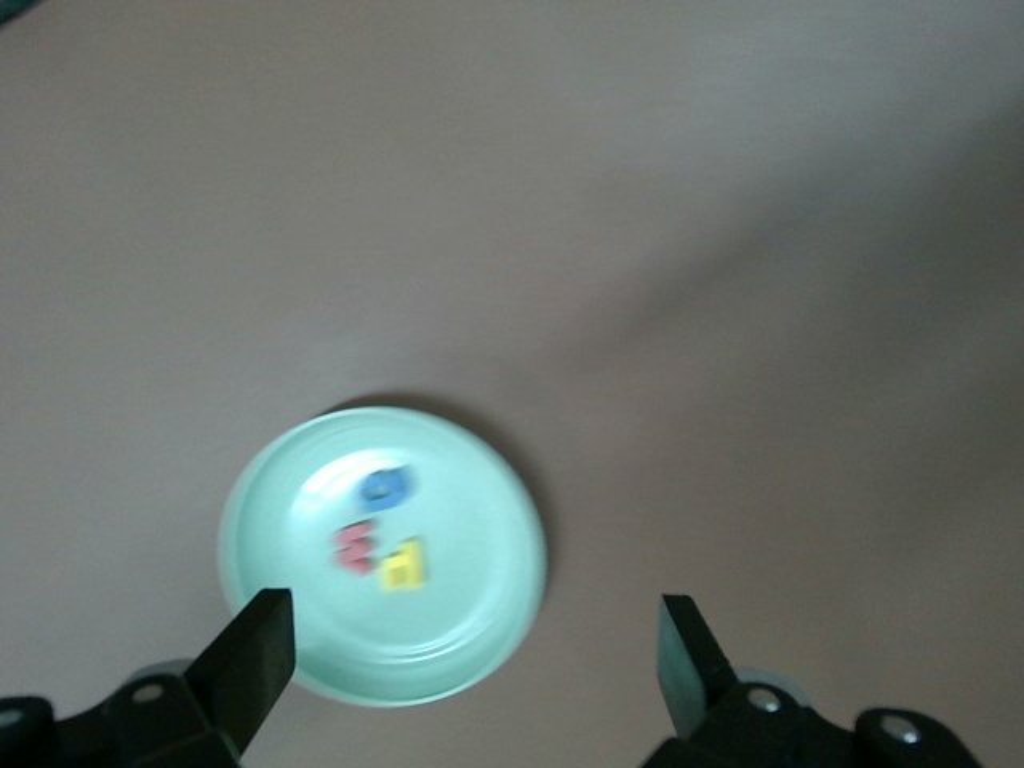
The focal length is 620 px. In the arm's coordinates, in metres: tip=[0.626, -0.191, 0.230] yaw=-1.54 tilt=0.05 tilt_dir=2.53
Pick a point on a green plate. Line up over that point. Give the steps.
Green plate: at (392, 520)
Going straight down, the gripper lands at: (513, 439)
Error right in the picture: about -0.080 m
Error up in the picture: about -0.052 m
Picture right, in the arm's axes = (cos(yaw), sin(yaw)) = (cos(-1.54), sin(-1.54)) = (0.031, -1.000)
Picture up, in the arm's axes = (-sin(yaw), cos(yaw)) = (1.000, 0.031)
Move = error right * picture right + error up * picture up = -0.080 * (0.031, -1.000) + (-0.052) * (1.000, 0.031) = (-0.054, 0.078) m
New position = tip + move = (0.626, -0.191) + (-0.054, 0.078) = (0.572, -0.113) m
Distance to move = sqrt((-0.054)^2 + 0.078^2) = 0.095 m
Lined up before moving (within 0.02 m)? 0.095 >= 0.02, so no
